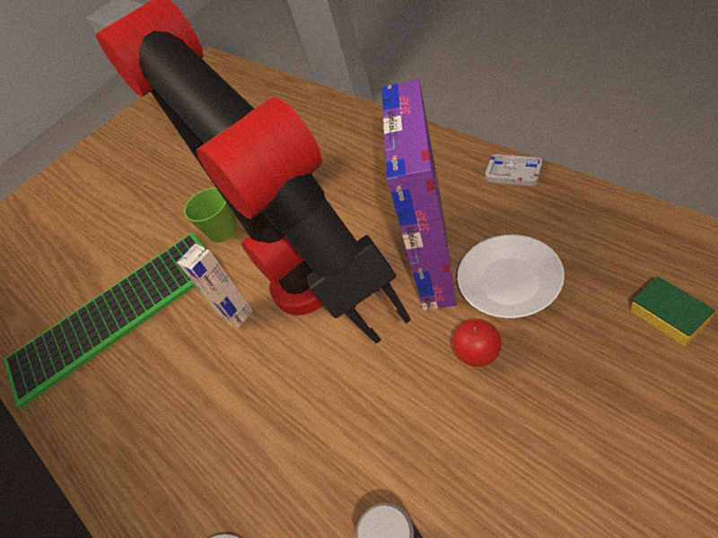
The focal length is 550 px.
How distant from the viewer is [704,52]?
2.257m

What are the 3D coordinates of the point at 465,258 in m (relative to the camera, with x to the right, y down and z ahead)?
(0.180, -0.017, 0.928)

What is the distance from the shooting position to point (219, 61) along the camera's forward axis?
1.601m

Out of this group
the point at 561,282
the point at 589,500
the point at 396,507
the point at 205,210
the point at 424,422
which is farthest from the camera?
the point at 205,210

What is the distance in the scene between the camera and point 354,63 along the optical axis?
94.77 inches

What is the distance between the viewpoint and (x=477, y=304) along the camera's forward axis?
2.857 feet

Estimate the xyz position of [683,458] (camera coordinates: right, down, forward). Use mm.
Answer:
(406, 238, 687)

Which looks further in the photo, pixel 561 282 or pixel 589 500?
pixel 561 282

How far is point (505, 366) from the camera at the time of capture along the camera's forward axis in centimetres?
81.8

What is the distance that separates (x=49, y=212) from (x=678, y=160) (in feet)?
6.571

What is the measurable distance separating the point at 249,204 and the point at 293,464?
17.37 inches

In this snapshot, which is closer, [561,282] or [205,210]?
[561,282]

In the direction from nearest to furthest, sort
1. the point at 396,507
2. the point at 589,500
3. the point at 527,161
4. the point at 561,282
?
the point at 396,507, the point at 589,500, the point at 561,282, the point at 527,161

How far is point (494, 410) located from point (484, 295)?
0.195 metres

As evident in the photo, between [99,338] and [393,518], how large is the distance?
0.687 m

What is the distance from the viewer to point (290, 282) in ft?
3.038

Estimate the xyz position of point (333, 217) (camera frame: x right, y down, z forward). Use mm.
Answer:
(-28, -56, 597)

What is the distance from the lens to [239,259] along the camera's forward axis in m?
1.089

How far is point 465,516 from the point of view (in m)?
0.707

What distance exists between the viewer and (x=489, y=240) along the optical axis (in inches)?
36.95

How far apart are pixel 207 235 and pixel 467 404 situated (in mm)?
621

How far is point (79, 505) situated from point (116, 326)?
1.044 feet
